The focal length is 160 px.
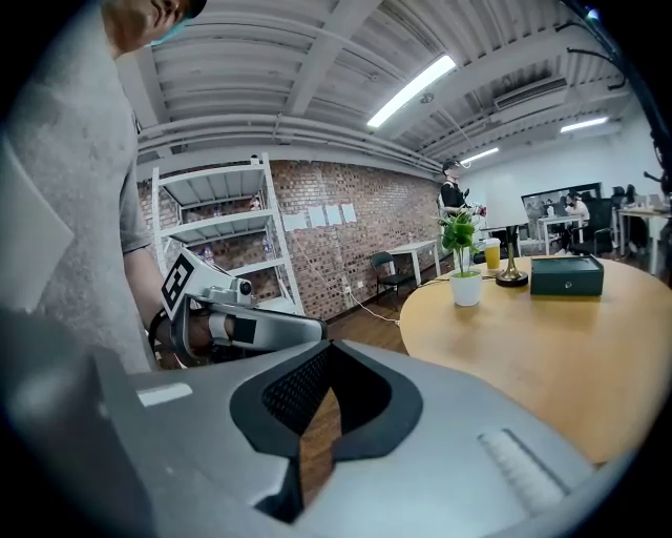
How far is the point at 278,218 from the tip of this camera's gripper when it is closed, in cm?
136.7

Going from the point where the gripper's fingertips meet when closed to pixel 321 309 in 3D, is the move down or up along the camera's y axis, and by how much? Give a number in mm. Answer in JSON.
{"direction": "down", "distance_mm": 594}

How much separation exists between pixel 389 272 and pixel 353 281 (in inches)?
33.41

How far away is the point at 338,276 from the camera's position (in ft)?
7.727

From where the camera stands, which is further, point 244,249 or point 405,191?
point 405,191

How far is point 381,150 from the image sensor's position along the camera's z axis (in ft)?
8.000

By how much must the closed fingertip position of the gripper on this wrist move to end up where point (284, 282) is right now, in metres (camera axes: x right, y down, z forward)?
(-0.575, 0.174, 1.786)

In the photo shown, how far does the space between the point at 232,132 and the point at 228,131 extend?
0.471ft

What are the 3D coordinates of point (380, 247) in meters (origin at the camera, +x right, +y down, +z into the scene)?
(0.884, -0.291, 2.806)

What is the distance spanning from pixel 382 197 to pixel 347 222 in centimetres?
108.3

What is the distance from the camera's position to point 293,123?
5.060ft

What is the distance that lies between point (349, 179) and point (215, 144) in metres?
2.083

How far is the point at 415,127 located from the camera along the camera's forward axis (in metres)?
2.352

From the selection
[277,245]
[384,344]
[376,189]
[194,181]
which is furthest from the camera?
[376,189]

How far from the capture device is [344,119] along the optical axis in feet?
6.771

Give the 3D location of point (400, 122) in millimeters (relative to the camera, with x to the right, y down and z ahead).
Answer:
(1146, -2350, 2016)

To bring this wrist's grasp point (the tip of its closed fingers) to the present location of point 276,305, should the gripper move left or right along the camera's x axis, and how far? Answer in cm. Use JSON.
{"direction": "left", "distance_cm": 56.9}

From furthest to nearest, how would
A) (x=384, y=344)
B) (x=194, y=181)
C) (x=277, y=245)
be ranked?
1. (x=277, y=245)
2. (x=384, y=344)
3. (x=194, y=181)

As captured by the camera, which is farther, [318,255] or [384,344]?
[318,255]

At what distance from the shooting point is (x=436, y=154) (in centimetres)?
295.7

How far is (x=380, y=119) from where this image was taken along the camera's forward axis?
1491mm

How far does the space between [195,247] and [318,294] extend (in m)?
1.645

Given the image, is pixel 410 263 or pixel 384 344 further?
pixel 410 263

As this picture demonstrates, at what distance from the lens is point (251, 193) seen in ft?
5.733

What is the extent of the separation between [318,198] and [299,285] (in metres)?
1.279

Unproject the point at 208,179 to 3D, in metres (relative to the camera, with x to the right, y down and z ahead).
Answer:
(-1.108, -0.759, 1.123)

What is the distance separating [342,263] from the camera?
2.400m
